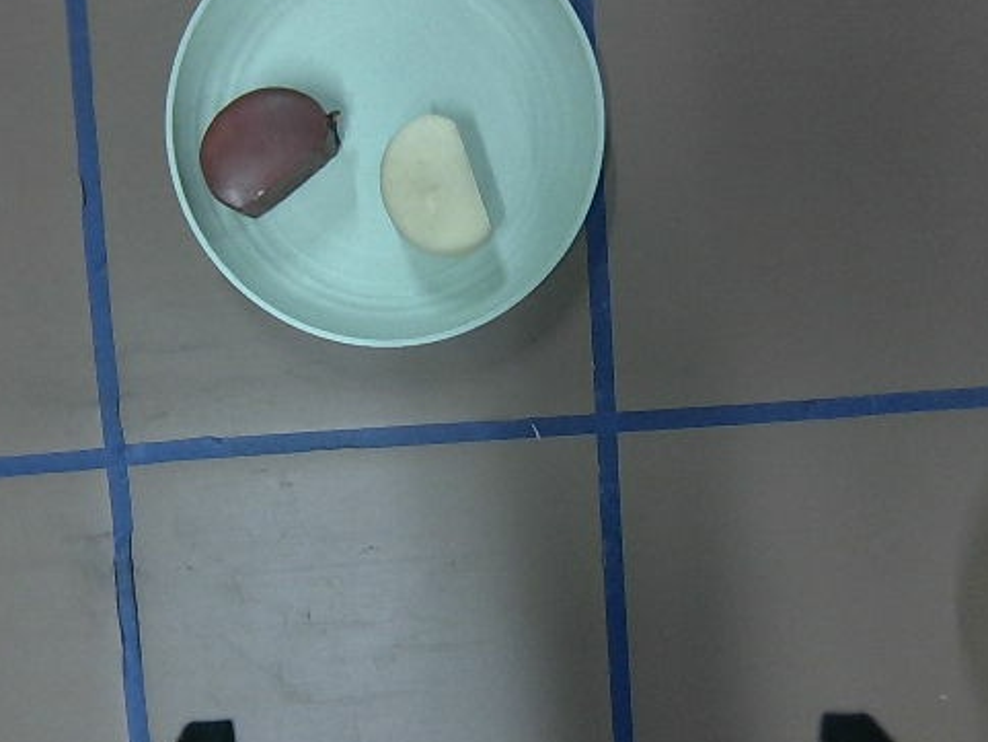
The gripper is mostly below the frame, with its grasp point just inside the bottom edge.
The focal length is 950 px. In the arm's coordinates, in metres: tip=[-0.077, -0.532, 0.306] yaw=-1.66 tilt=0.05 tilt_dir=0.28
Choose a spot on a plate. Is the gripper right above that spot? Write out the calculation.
Plate: at (397, 13)
Going straight down, the gripper lands at: (485, 480)
Error right in the picture ≈ -0.040 m
Error up in the picture ≈ 0.224 m
Picture right, in the arm's axes = (cos(yaw), sin(yaw)) = (cos(-1.66), sin(-1.66)) = (-0.089, -0.996)
Picture up, in the arm's axes = (-sin(yaw), cos(yaw)) = (0.996, -0.089)
Move = error right × picture right + error up × picture up = -0.040 × (-0.089, -0.996) + 0.224 × (0.996, -0.089) = (0.227, 0.020) m
Goal = tip + move = (-0.077, -0.532) + (0.227, 0.020) = (0.150, -0.512) m
Distance to move = √(0.227² + 0.020²) = 0.228 m
Lined up (within 0.02 m)? 0.228 ≥ 0.02, so no
